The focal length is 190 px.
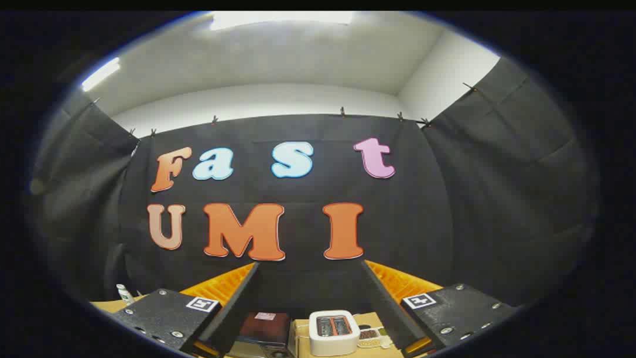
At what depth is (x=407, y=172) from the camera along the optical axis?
1.018m

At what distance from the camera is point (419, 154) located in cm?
107.0

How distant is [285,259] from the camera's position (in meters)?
0.792

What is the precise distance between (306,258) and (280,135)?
77.8cm

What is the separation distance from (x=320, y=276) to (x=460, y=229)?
81.3 cm

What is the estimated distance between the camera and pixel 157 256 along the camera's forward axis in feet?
2.417

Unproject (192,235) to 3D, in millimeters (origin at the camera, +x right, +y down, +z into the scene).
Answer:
(-661, 325, 810)

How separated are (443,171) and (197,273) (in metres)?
1.553

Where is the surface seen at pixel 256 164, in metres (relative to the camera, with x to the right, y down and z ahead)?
(-0.330, -0.095, 0.995)

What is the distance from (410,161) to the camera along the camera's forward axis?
1.048 metres

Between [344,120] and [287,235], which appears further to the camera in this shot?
[344,120]

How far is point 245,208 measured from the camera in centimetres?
88.9

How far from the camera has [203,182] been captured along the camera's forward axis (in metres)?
0.939

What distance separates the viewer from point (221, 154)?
3.337 ft

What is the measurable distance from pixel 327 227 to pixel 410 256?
474mm

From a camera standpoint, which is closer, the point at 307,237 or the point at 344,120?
the point at 307,237
